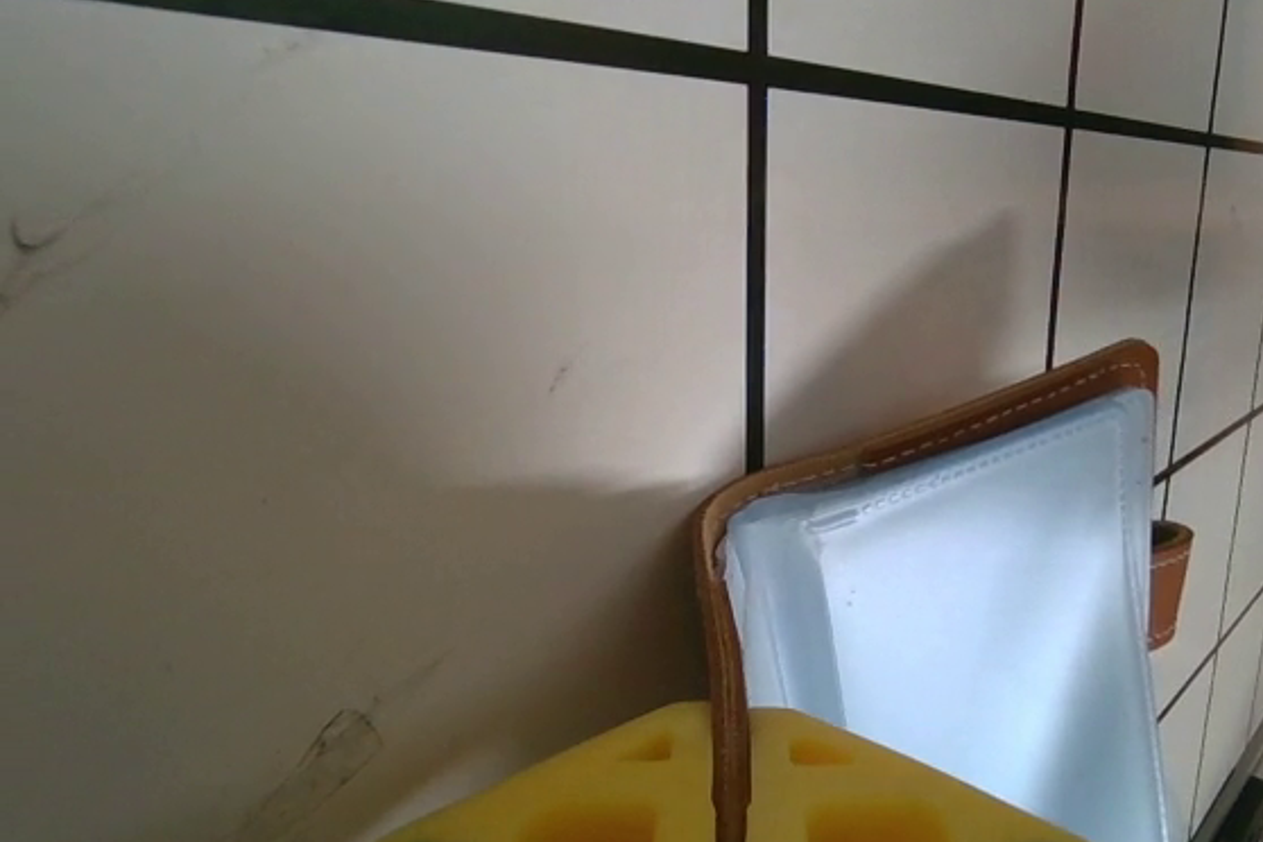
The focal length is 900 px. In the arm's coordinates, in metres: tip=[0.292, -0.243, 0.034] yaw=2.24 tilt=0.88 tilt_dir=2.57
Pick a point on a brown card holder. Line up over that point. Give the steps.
Brown card holder: pixel (1123, 363)
Spot straight below the gripper: (579, 674)
Gap right in the picture ≈ 0.084 m
Gap up in the picture ≈ 0.032 m
Picture right, in the arm's axes = (cos(yaw), sin(yaw)) = (cos(2.24), sin(2.24)) = (-0.620, 0.784)
Picture up, in the arm's axes = (-sin(yaw), cos(yaw)) = (-0.784, -0.620)
Move = gap right · picture right + gap up · picture up = 0.084 · (-0.620, 0.784) + 0.032 · (-0.784, -0.620) = (-0.077, 0.046) m
New position = tip + move = (0.292, -0.243) + (-0.077, 0.046) = (0.215, -0.197) m
Distance to move = √((-0.077)² + 0.046²) = 0.090 m
Lined up to begin with (within 0.02 m)? 0.090 ≥ 0.02, so no
